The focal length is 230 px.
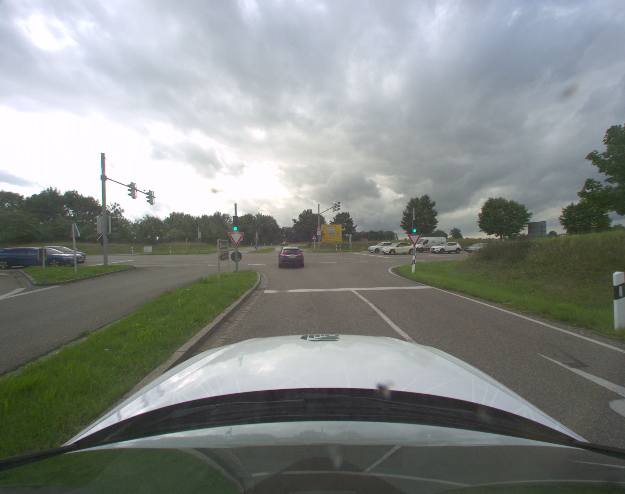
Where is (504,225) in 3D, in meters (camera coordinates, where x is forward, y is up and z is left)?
(48.00, 4.13, -38.51)

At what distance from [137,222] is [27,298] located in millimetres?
48449

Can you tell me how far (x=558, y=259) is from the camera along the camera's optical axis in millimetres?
8776

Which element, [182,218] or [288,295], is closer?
[288,295]

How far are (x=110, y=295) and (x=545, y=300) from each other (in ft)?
45.1

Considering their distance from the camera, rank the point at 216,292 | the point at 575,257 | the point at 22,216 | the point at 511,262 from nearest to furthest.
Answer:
the point at 216,292
the point at 575,257
the point at 511,262
the point at 22,216

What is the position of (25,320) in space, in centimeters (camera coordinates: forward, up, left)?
(549, -173, 684)

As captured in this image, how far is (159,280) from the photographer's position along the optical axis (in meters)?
11.4

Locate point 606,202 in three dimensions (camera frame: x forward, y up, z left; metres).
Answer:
(12.37, 2.27, -15.30)

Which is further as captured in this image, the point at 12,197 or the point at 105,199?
the point at 12,197

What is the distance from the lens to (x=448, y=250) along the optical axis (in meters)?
32.8

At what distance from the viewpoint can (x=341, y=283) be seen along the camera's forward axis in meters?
9.81

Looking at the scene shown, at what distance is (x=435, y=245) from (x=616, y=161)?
22503 millimetres

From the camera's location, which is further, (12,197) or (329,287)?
(12,197)

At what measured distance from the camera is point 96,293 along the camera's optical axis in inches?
332

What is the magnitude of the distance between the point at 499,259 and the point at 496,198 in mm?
51424

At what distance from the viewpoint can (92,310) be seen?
6199mm

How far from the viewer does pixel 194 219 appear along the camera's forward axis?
7503cm

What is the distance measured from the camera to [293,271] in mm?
14659

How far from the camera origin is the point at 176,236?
2199 inches

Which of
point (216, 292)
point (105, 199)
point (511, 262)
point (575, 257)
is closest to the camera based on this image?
point (216, 292)

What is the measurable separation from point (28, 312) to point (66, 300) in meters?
1.31

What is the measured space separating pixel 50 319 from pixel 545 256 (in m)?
15.9
